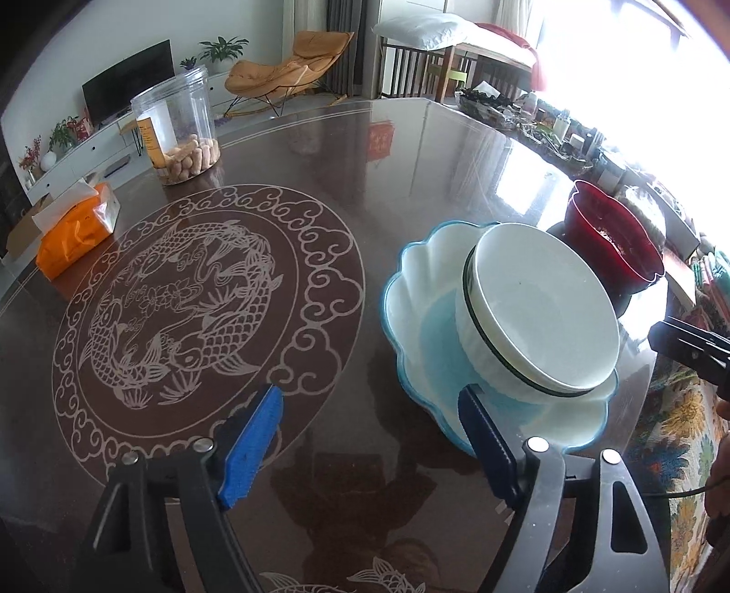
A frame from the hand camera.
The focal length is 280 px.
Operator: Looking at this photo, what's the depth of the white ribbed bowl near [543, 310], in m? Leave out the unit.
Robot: 0.164
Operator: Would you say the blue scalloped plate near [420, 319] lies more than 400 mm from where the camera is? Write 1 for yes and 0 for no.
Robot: 0
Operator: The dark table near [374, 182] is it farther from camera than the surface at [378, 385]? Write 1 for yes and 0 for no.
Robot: 1
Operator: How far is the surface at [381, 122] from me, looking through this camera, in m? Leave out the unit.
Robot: 0.425
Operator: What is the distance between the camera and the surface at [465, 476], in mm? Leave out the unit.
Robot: 150
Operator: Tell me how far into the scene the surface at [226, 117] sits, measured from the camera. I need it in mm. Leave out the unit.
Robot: 1489
